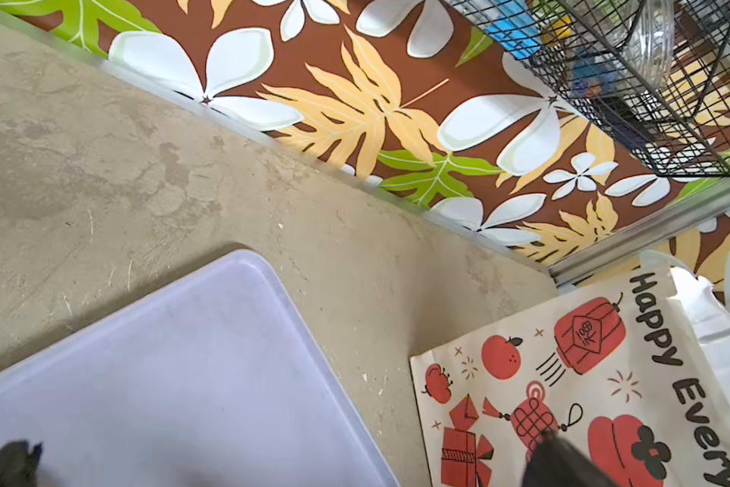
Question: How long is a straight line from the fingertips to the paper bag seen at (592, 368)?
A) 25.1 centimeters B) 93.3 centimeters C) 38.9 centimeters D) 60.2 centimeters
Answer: C) 38.9 centimeters

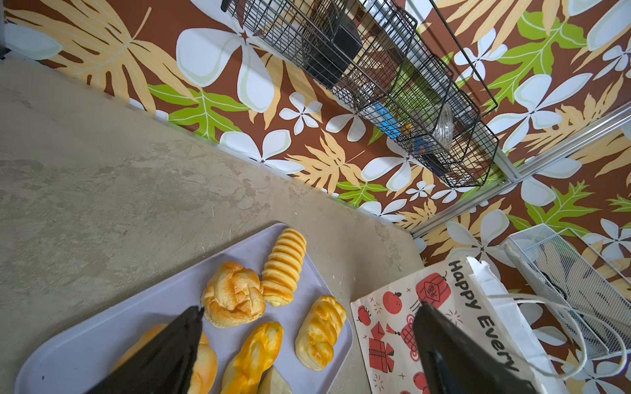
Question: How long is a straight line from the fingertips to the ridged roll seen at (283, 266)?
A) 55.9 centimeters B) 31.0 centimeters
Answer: B) 31.0 centimeters

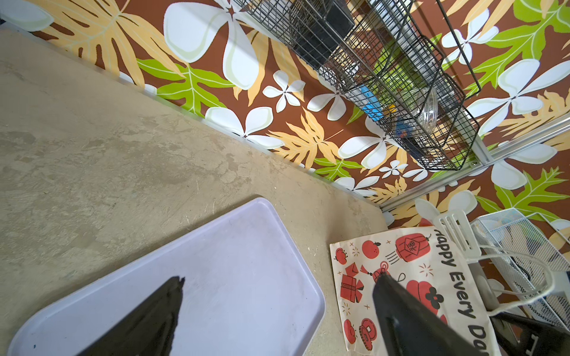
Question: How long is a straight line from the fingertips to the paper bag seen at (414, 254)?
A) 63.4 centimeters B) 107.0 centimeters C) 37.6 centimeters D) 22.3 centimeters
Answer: C) 37.6 centimeters

